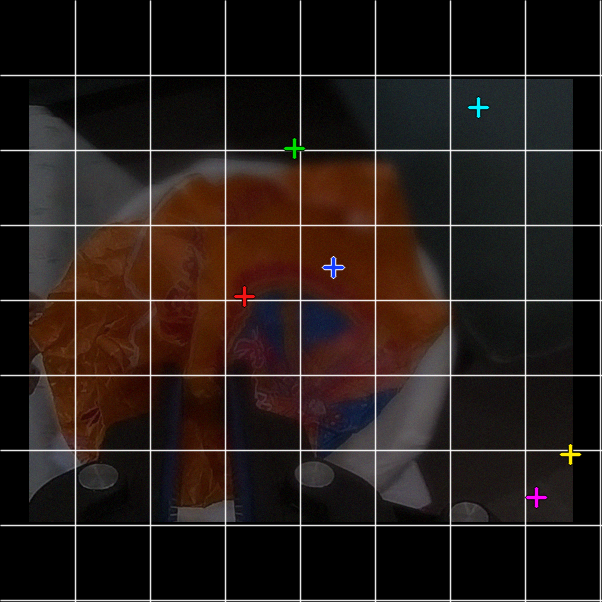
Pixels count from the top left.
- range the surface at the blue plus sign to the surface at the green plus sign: 37.5 in
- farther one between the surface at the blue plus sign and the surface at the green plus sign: The surface at the green plus sign
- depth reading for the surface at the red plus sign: 5.0 in
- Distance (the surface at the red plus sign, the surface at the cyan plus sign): 20.3 in
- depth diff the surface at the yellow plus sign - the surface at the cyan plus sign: 7.8 in
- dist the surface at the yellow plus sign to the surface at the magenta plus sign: 4.0 in
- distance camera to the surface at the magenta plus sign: 27.4 in
